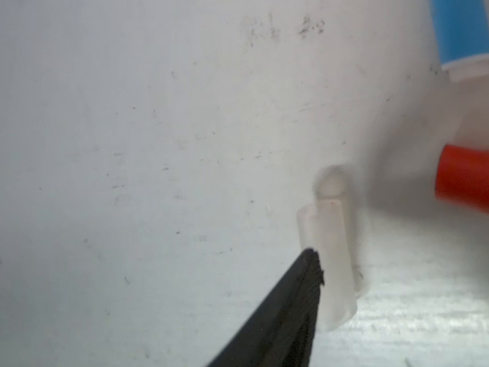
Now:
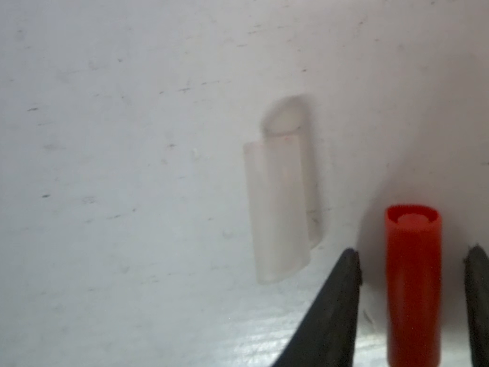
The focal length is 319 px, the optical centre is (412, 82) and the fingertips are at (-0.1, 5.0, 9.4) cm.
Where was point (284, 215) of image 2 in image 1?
[335, 268]
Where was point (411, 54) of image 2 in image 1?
[435, 127]
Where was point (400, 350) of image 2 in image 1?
out of view
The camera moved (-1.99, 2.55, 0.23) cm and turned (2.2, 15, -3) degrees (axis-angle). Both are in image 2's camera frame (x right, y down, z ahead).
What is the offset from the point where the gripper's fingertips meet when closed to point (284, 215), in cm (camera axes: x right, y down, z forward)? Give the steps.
In image 1: (335, 268)
Lens distortion: small
With the camera's turn undone = (335, 268) rotated by (-2.2, -15, 3) degrees = (223, 300)
Parallax in y = 300 - 215 = 85 px
Pixels from centre = 300 - 82 = 218 px
Depth = (focal length · move down - pixels from centre · move ahead) / parallax = (319 · 2.55 - 218 · 0.23) / 85 = (813.45 - 50.14) / 85 = 763.31 / 85 = 9.0 cm
Right of the camera ≈ -3.6 cm
Down from the camera ≈ 3.5 cm
From the fingertips = (right, down, depth) - fingertips = (-3.6, 3.5, 9.0) - (-0.1, 5.0, 9.4) = (-3.5, -1.5, -0.4) cm
Would closing now pinch that exact spot? maybe
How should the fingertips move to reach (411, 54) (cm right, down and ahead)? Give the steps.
In image 1: (435, 127)
Lens distortion: small
With the camera's turn undone = (435, 127) rotated by (-2.2, -15, 3) degrees = (348, 139)
Parallax in y = 139 - 54 = 85 px
Pixels from centre = 139 - 82 = 57 px
Depth = (focal length · move down - pixels from centre · move ahead) / parallax = (319 · 2.55 - 57 · 0.23) / 85 = (813.45 - 13.11) / 85 = 800.34 / 85 = 9.4 cm
Right of the camera = (x - centre x) · depth / focal length = (411 - 412) · 9.4 / 319 = 0.0 cm
Down from the camera = (y - centre y) · depth / focal length = (54 - 82) · 9.4 / 319 = -0.8 cm
From the fingertips = (right, down, depth) - fingertips = (0.0, -0.8, 9.4) - (-0.1, 5.0, 9.4) = (0.1, -5.8, 0.0) cm
Would closing now pinch that exact spot? no
